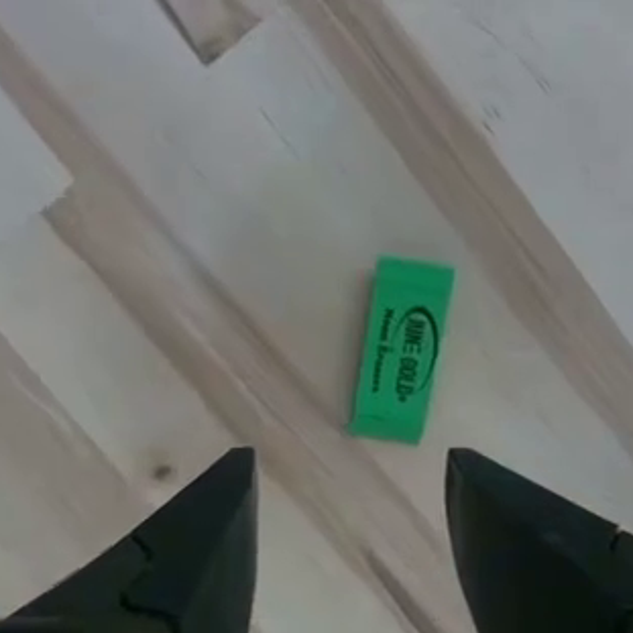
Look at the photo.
the green eraser physical width - 0.8 inches
the green eraser span - 1.9 inches
the green eraser distance to camera - 6.7 inches
